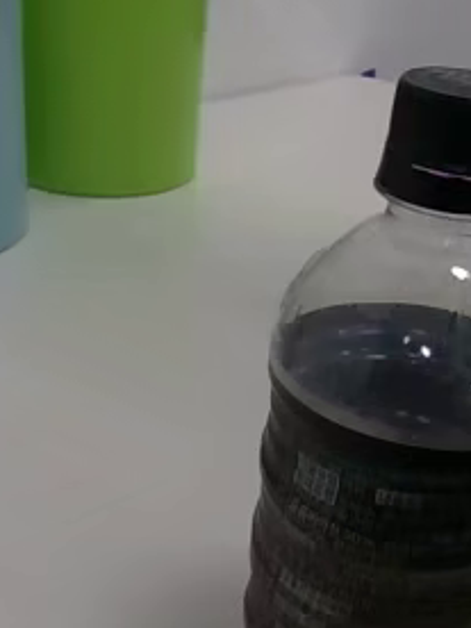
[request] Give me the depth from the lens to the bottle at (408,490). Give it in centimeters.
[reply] 18.6 cm
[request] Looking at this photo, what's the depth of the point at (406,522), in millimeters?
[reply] 189 mm
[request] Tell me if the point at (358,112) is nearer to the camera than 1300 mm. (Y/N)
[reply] Y
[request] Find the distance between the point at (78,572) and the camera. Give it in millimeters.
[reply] 307 mm
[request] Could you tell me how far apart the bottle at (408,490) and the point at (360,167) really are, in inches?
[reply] 24.4 in
